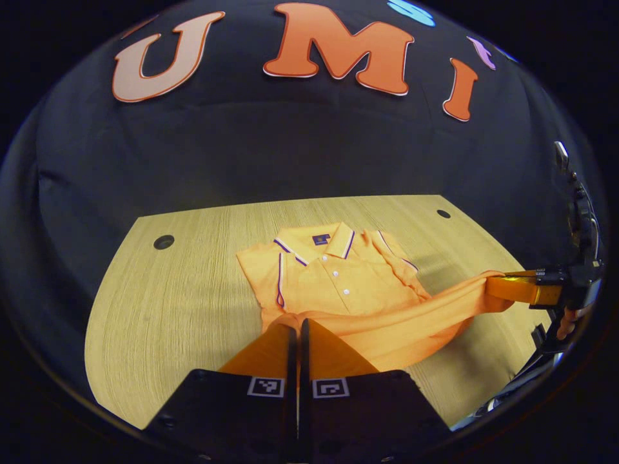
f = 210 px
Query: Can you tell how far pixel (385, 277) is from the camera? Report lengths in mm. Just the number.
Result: 366
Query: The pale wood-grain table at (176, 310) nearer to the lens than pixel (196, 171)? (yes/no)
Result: yes
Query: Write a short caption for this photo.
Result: Two grippers folding a polo shirt
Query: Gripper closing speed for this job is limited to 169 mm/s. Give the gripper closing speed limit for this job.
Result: 169 mm/s
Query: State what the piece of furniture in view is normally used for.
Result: It gives a flat surface for working or putting things on.
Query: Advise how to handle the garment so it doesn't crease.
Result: Grip the edges and smooth it flat
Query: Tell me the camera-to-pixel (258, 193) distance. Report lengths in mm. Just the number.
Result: 555
